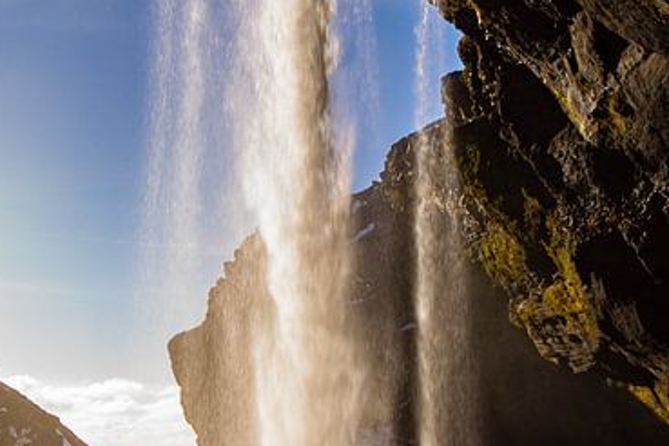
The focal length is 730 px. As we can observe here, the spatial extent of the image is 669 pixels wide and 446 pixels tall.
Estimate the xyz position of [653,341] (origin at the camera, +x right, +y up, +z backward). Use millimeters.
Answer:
(4815, -1897, -12197)

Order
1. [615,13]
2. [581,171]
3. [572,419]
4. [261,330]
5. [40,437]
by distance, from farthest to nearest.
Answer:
[40,437], [261,330], [572,419], [581,171], [615,13]

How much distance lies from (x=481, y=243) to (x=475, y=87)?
342 cm

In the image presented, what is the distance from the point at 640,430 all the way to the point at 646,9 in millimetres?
21279

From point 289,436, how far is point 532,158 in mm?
19957

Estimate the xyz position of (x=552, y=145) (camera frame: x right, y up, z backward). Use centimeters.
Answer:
(347, 121, -1303)

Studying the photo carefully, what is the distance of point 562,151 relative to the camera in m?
12.7

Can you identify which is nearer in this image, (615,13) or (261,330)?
(615,13)

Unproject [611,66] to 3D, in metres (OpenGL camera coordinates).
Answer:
(3.59, 2.04, -10.80)

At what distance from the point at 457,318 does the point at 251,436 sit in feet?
34.5

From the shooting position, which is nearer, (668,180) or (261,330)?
(668,180)

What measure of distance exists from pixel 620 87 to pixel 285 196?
21.0 meters

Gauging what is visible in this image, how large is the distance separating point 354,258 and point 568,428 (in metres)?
10.9

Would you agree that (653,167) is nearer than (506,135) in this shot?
Yes

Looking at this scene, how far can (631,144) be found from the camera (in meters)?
10.9

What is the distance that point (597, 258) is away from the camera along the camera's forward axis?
1271cm

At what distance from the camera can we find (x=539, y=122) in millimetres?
13410

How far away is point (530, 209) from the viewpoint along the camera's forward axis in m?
13.9

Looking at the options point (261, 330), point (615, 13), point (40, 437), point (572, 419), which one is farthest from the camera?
point (40, 437)

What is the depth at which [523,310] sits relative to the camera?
15917 millimetres

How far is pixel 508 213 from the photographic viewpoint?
47.1 feet

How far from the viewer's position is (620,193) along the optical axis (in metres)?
11.7

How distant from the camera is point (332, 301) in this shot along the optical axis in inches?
1258
